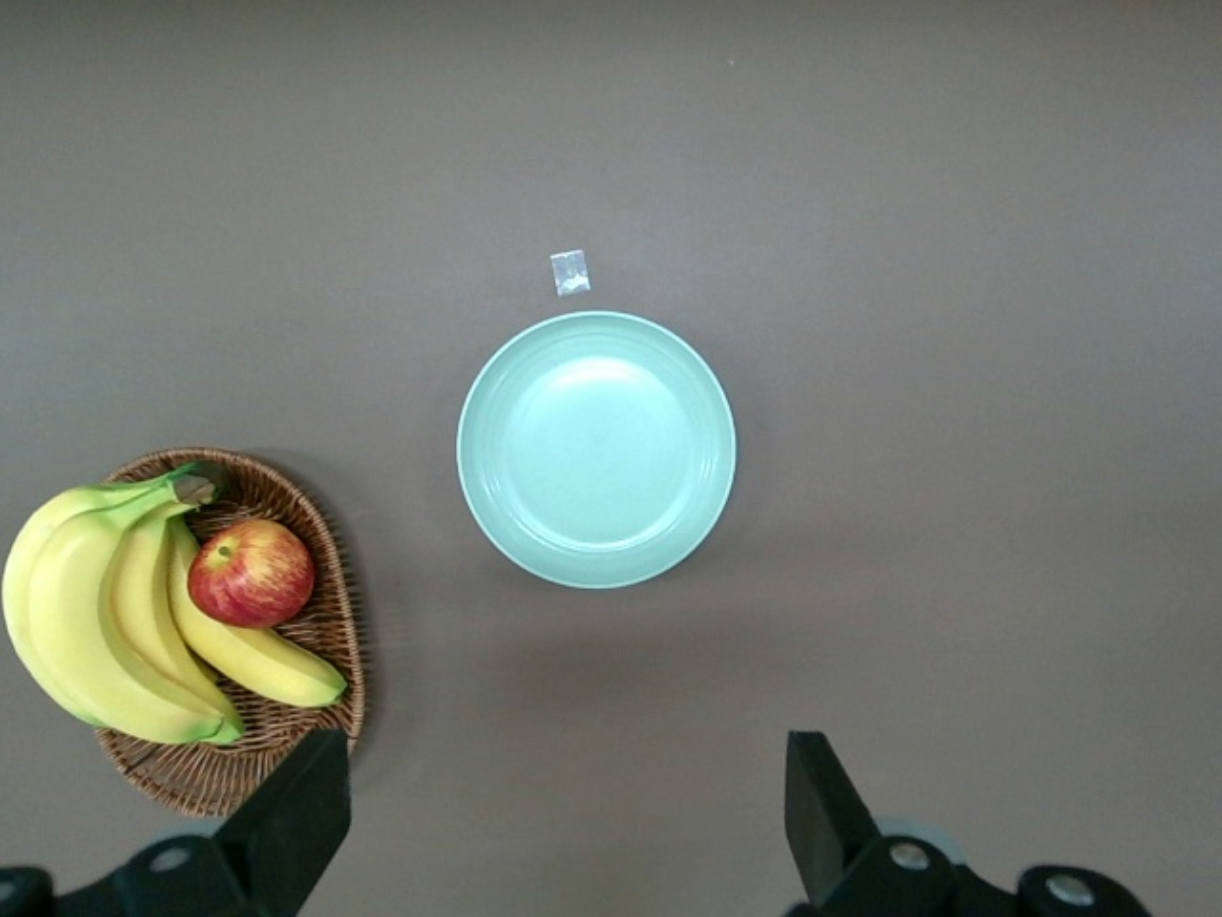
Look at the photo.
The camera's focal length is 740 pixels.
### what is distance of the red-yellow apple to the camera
approx. 19.4 inches

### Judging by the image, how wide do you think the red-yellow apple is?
approx. 2.9 inches

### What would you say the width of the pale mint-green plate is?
approx. 7.7 inches

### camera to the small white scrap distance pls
approx. 21.0 inches

